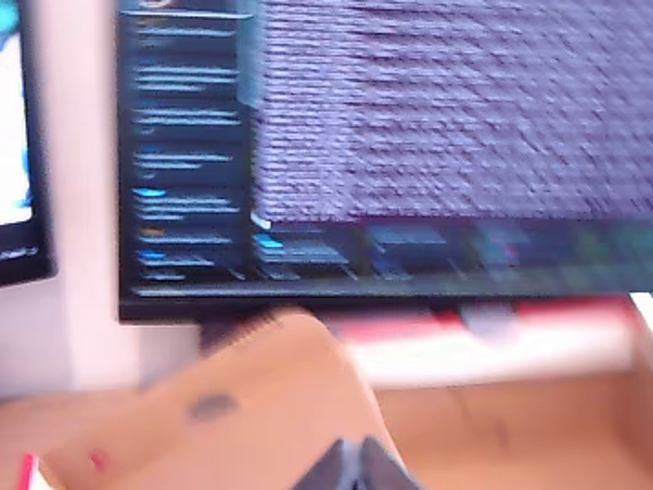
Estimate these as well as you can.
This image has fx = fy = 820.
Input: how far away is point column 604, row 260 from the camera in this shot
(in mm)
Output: 606 mm.
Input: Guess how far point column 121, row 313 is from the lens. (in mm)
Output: 574 mm.
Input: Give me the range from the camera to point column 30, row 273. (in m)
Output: 0.611 m.
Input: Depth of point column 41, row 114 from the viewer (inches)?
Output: 23.1 in.
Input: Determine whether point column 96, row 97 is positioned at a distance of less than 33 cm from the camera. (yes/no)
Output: No.
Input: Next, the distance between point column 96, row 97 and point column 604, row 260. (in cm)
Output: 39.4 cm.
